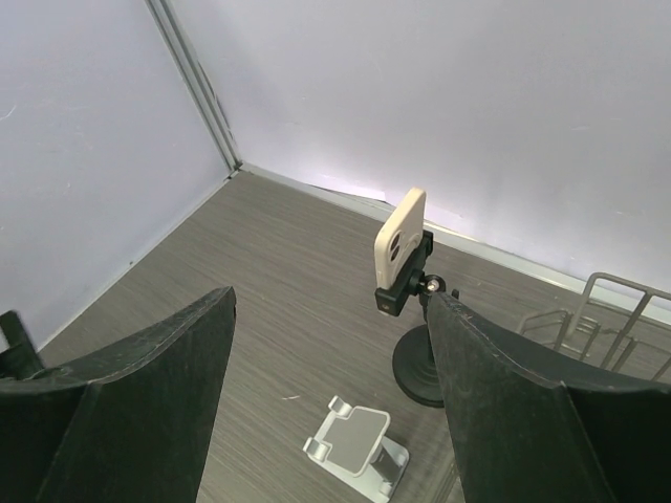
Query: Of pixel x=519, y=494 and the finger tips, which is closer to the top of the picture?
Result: the finger tips
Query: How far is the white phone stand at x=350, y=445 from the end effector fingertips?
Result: roughly 30.3 cm
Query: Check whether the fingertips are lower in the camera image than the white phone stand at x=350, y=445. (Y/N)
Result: N
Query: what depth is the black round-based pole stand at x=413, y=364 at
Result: roughly 52.2 cm
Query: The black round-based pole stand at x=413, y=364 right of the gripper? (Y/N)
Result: Y
